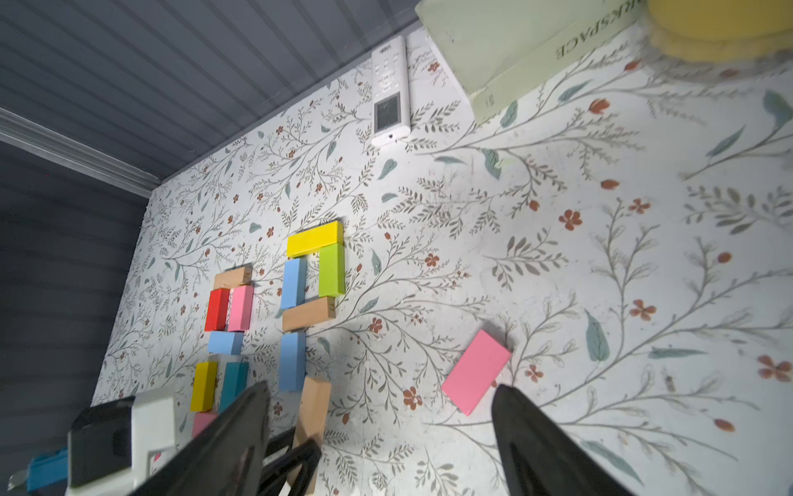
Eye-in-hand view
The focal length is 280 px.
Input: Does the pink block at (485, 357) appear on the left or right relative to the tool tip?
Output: right
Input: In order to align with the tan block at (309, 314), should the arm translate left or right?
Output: For the tan block at (309, 314), it's left.
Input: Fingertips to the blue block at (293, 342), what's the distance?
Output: Looks like 10.9 inches.
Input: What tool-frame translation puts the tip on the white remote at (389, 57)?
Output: It's 0.1 inches to the right, 5.2 inches up and 15.8 inches forward.
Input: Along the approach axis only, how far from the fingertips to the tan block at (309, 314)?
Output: 8.0 inches from the fingertips.
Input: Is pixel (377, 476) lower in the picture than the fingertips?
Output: Yes.
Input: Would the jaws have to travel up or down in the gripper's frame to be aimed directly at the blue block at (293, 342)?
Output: To aim directly at the blue block at (293, 342), the end effector must shift, in its own frame, down.
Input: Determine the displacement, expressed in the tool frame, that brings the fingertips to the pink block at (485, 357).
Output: The fingertips will meet the pink block at (485, 357) after a gripper-frame move of 3.3 inches to the right, 3.7 inches down and 4.2 inches forward.
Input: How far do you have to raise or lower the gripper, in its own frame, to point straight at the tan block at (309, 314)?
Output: The TCP, moving up or down in the gripper's own frame to center on the tan block at (309, 314), needs to go 5.4 inches down.
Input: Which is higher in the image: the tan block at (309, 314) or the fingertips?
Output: In the image, the tan block at (309, 314) appears higher than the fingertips.
